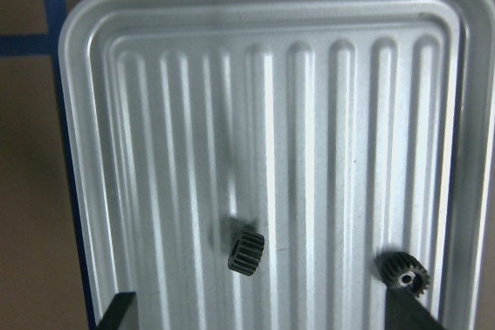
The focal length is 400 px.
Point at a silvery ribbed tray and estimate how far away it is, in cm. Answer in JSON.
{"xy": [79, 30], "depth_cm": 18.0}
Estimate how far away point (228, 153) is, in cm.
20.2
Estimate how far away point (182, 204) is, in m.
0.208
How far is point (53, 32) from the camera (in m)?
0.189
